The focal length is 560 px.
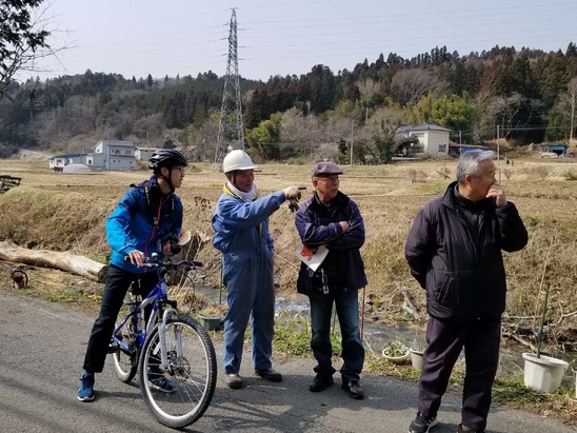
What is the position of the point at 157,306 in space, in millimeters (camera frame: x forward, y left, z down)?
(4104, 964, 658)

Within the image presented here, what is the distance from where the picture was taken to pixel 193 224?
1609 centimetres

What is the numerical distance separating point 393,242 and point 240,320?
9.23 m

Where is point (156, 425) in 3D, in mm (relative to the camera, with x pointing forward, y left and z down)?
(3777, 896, 1414)

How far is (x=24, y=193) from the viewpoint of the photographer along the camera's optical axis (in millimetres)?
20028

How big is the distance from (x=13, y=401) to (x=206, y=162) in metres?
63.8

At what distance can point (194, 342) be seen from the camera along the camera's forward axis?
392 centimetres

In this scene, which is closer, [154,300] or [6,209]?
[154,300]

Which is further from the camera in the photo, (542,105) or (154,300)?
(542,105)

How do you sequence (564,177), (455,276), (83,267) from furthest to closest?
(564,177) → (83,267) → (455,276)

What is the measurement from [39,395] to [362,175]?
36289mm

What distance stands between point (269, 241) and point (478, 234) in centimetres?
181

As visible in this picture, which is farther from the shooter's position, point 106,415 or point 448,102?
point 448,102

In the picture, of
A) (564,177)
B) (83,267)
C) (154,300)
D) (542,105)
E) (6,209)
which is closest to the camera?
(154,300)

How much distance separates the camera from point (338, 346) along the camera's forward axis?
5585 millimetres

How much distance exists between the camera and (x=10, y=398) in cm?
413

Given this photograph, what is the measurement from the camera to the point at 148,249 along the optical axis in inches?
170

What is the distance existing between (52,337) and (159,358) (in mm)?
2257

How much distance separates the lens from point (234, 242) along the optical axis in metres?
4.44

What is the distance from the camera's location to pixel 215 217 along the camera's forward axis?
4.52 metres

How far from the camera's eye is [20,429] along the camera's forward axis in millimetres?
3655

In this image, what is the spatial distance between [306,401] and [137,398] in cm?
129

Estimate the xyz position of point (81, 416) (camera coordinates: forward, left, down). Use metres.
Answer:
(3.87, 1.44, 1.39)
